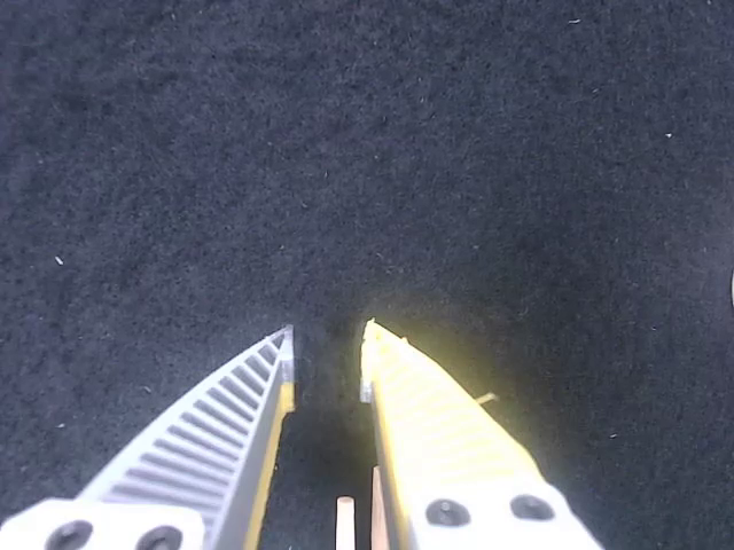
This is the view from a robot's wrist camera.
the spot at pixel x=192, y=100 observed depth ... 14.3 centimeters.
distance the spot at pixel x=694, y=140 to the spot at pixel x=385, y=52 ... 10.4 centimeters.
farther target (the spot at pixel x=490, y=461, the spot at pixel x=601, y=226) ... The spot at pixel x=601, y=226.
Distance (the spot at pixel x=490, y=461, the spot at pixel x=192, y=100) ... 11.7 centimeters.
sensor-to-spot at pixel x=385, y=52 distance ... 15.3 centimeters.
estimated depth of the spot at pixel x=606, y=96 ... 16.4 centimeters.
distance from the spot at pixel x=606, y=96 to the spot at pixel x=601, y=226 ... 4.1 centimeters.
